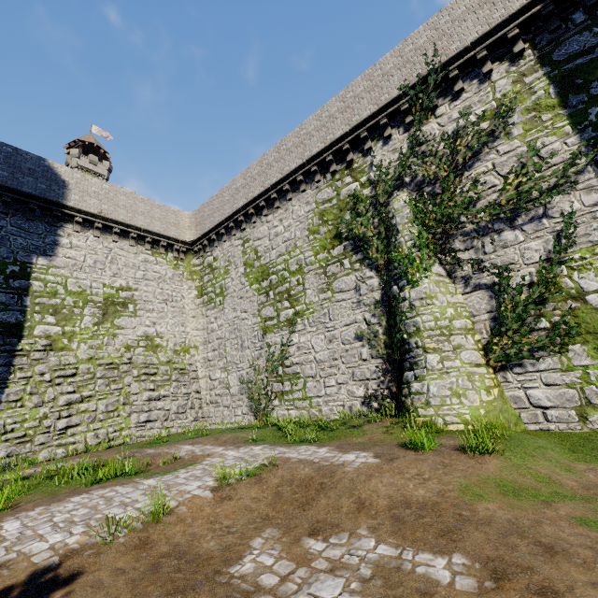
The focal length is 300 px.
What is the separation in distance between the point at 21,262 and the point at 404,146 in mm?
19163

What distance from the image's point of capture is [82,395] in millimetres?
14797

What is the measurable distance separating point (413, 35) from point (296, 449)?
1732 centimetres

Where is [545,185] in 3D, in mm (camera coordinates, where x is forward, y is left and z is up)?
(9758, -8035, 3705)

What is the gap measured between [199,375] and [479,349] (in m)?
16.6

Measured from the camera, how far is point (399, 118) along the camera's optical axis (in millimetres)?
13461

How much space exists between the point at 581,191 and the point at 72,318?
2219cm

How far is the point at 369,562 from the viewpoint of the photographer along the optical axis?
4164 millimetres

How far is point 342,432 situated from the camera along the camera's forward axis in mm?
10633

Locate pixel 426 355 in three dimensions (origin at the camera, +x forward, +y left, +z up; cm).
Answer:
(1024, -437, -194)

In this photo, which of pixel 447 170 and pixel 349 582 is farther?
pixel 447 170

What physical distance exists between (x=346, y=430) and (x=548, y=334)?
23.5ft

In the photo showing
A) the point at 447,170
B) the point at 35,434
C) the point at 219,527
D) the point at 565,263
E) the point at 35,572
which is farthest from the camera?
the point at 35,434

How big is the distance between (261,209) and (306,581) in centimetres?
1761

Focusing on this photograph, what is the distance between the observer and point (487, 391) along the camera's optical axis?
941 cm

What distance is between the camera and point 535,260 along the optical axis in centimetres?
965

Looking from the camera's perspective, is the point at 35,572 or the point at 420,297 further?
the point at 420,297

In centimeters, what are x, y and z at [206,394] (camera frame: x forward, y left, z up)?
(1967, 612, -630)

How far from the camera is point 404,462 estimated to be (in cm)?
680

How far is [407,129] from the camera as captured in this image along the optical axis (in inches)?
517

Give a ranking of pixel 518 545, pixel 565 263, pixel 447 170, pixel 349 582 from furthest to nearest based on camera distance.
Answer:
1. pixel 447 170
2. pixel 565 263
3. pixel 518 545
4. pixel 349 582

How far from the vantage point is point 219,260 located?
68.3 ft

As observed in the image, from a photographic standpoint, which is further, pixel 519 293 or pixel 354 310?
pixel 354 310
